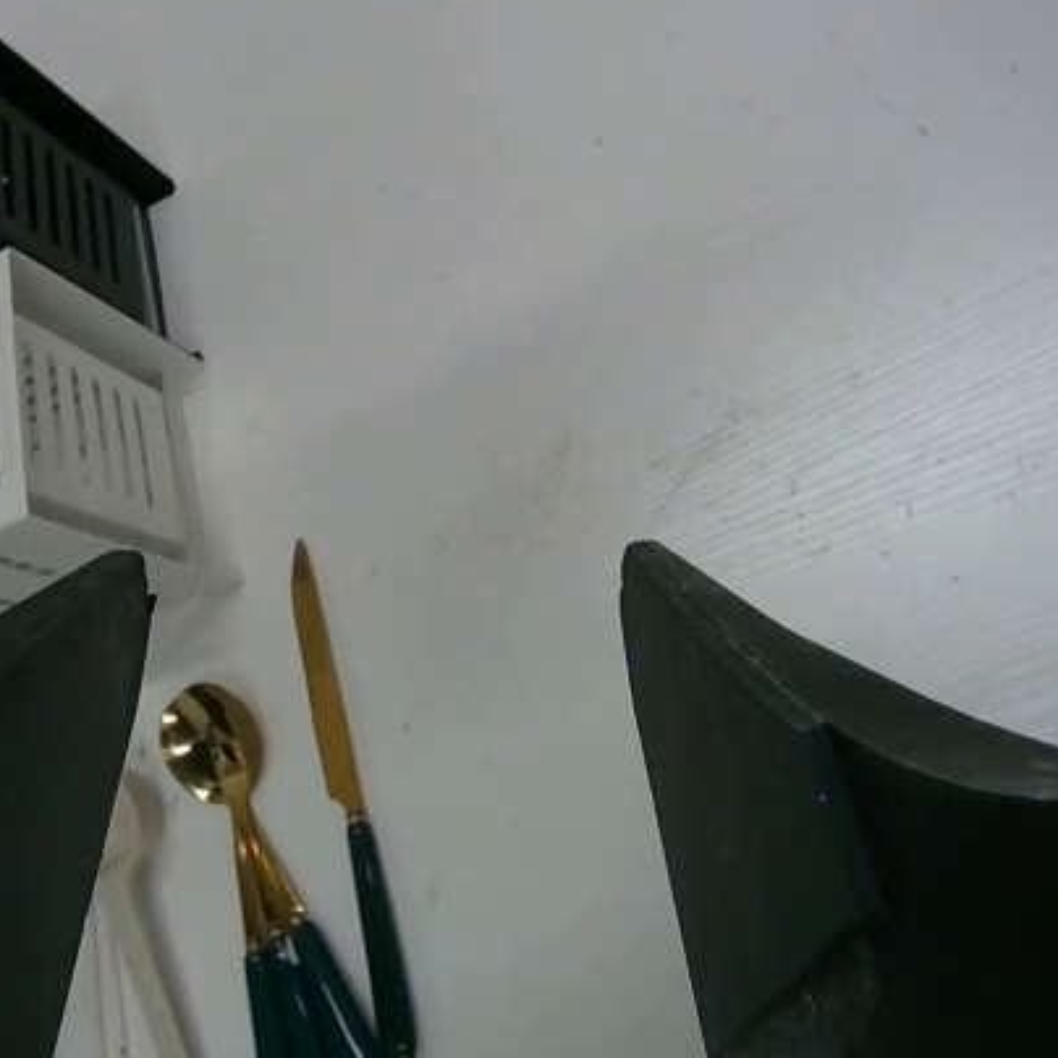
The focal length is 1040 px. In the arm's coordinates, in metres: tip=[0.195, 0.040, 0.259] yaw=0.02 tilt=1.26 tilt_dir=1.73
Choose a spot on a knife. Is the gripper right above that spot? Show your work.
Knife: at (394, 1006)
Where the gripper would land: (695, 713)
Error right in the image ≈ -0.114 m
Error up in the image ≈ -0.096 m
Image right, in the arm's axes = (cos(yaw), sin(yaw)) = (cos(0.02), sin(0.02)) = (1.000, 0.020)
Image up, in the arm's axes = (-sin(yaw), cos(yaw)) = (-0.020, 1.000)
Move = error right · image right + error up · image up = -0.114 · (1.000, 0.020) + (-0.096) · (-0.020, 1.000) = (-0.112, -0.098) m
Goal = tip + move = (0.195, 0.040) + (-0.112, -0.098) = (0.083, -0.058) m
Distance to move = √((-0.112)² + (-0.098)²) = 0.149 m
Lined up (within 0.02 m)? 0.149 ≥ 0.02, so no
